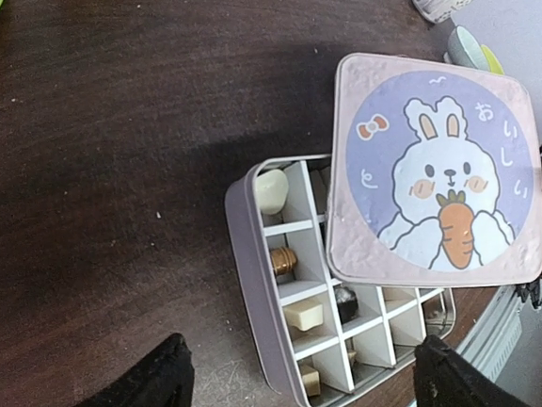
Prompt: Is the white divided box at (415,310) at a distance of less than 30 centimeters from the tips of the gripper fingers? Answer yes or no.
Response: yes

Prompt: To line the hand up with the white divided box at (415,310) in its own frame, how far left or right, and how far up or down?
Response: right: 9.9 centimeters, then down: 11.5 centimeters

